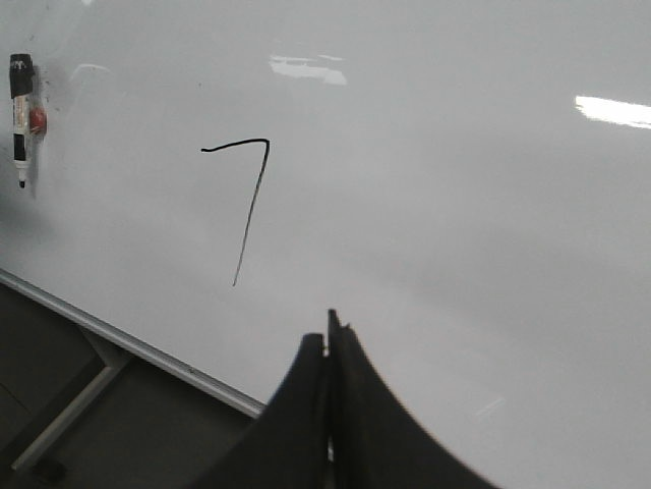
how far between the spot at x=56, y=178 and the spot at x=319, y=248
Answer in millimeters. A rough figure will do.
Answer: 333
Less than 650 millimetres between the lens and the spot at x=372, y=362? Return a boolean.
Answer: True
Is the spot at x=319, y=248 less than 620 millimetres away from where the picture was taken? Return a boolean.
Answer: True
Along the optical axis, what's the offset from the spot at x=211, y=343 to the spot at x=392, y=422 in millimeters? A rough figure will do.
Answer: -405
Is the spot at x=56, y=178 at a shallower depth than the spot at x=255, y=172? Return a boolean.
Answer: False
